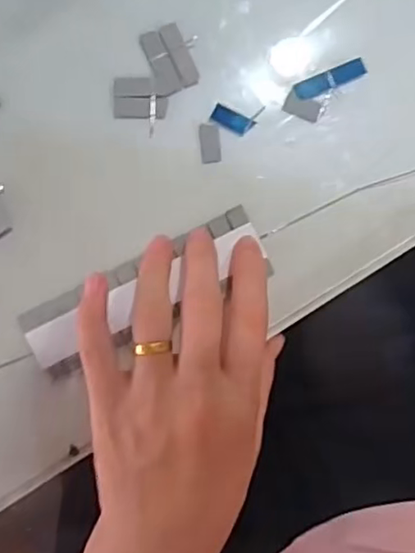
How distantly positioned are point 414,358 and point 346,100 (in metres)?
0.24

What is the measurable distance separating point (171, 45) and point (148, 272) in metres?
0.12

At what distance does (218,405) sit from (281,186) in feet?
0.37

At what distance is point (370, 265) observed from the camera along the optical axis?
31.7 centimetres

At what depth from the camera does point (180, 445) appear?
26.5cm

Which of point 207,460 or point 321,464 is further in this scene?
point 321,464

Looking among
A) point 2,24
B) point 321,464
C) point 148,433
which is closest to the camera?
point 148,433

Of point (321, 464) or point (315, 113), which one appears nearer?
point (315, 113)

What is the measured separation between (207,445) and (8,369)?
120mm

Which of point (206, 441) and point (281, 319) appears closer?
point (206, 441)

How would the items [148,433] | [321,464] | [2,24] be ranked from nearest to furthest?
[148,433] < [2,24] < [321,464]

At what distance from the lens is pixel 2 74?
11.77 inches

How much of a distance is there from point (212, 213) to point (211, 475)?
12.2 cm

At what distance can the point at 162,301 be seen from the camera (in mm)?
282

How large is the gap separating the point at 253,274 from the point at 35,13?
17.2 cm

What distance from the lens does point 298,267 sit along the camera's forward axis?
31.3 cm

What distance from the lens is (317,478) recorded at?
1.497ft

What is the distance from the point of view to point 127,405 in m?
0.27

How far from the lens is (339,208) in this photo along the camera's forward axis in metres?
0.31

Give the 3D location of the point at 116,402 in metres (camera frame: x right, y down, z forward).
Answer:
(-0.039, 0.053, 0.270)

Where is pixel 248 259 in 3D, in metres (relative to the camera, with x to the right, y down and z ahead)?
(0.021, -0.009, 0.300)

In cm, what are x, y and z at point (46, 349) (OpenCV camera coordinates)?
(-8.0, 3.5, 31.1)

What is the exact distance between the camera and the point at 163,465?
0.27 m
